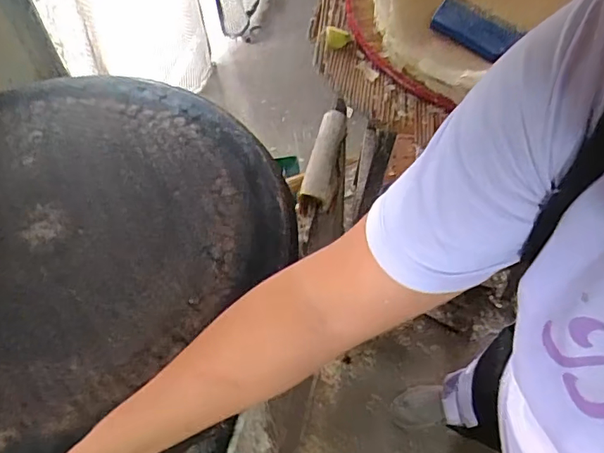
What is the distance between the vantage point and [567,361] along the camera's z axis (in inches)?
10.11

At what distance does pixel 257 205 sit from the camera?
691 millimetres

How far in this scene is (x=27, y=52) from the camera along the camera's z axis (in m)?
1.111

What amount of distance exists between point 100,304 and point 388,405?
33.83 inches

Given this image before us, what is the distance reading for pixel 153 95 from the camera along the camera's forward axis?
0.806m

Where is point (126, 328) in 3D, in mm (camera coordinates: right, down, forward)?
(-202, 117, 596)

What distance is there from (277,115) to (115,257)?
112.6cm

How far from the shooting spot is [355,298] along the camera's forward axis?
0.359 metres

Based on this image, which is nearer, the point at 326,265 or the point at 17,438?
the point at 326,265

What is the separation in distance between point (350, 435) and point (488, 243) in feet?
3.551

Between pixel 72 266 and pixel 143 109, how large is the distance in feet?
0.881

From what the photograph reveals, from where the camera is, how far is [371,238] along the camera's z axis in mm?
315

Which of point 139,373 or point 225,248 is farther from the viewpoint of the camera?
point 225,248

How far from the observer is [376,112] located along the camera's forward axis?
89.5 cm

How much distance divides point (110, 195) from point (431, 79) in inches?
21.49

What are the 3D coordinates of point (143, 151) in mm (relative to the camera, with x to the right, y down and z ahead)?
(-229, -108, 747)

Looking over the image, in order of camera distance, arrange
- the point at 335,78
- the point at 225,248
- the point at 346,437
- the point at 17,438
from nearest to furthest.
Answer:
the point at 17,438 < the point at 225,248 < the point at 335,78 < the point at 346,437

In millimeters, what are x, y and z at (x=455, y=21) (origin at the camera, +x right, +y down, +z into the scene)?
(262, -349, 882)

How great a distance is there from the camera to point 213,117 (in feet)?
2.560

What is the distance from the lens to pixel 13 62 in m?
1.086

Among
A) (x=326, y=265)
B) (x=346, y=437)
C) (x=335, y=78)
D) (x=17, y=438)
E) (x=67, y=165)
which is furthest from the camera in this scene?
(x=346, y=437)

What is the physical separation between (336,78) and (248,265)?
0.446 metres
